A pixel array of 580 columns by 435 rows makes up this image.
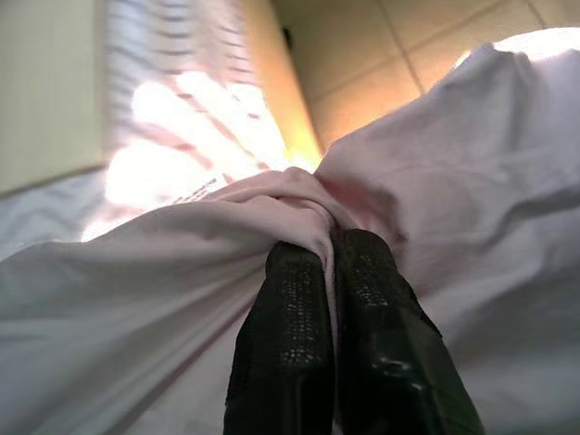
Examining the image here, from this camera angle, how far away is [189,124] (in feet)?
0.989

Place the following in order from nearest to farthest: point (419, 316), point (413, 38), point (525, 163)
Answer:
point (419, 316)
point (525, 163)
point (413, 38)

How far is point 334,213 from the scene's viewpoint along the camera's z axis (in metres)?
0.100

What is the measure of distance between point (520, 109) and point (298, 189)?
7.5 centimetres

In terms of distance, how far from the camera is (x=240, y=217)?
3.81 inches

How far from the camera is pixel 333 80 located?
0.846 meters

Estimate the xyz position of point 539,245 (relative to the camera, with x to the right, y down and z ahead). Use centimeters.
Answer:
(6.5, 0.7, 9.7)

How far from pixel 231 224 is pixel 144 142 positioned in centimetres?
18.9

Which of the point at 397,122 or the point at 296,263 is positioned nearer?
the point at 296,263

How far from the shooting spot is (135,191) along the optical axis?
242 mm

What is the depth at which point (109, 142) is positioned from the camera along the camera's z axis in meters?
0.246

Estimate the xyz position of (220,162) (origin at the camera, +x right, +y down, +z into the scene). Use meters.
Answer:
(-0.059, -0.047, 0.321)

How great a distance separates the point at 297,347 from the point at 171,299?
68mm

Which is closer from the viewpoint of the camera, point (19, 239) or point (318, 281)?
point (318, 281)

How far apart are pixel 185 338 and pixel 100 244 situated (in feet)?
0.125

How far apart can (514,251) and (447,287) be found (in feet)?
0.067

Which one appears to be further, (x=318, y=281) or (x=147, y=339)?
(x=147, y=339)

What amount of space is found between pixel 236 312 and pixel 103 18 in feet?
0.910

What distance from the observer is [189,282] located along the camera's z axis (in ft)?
0.368

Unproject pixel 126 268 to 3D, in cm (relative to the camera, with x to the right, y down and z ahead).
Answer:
(-4.7, 1.5, 10.9)

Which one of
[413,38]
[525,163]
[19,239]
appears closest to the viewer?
[525,163]

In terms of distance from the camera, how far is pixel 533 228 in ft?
0.326

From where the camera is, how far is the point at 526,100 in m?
0.118
